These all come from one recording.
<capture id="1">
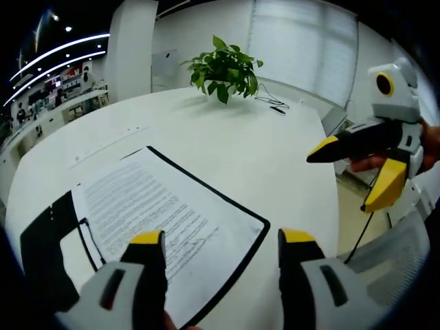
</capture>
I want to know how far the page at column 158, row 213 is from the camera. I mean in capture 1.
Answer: 7.2 in
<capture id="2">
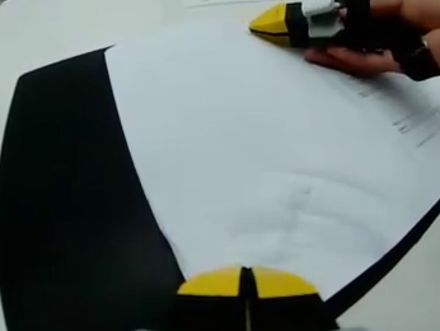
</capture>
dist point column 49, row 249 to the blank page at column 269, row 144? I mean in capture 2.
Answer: 6.1 in
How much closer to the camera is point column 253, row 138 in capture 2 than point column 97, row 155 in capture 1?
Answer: 3.7 in
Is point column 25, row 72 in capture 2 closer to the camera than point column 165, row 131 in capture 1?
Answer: yes
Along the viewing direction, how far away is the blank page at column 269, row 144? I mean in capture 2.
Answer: 7.1 in
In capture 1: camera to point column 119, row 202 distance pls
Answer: 7.2 in
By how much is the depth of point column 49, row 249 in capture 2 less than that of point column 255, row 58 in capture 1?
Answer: 64.8 in
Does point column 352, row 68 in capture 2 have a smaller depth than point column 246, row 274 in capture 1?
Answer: no
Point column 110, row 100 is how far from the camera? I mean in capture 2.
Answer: 8.2 in
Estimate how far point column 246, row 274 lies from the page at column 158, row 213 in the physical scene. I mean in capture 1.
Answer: 5.6 in
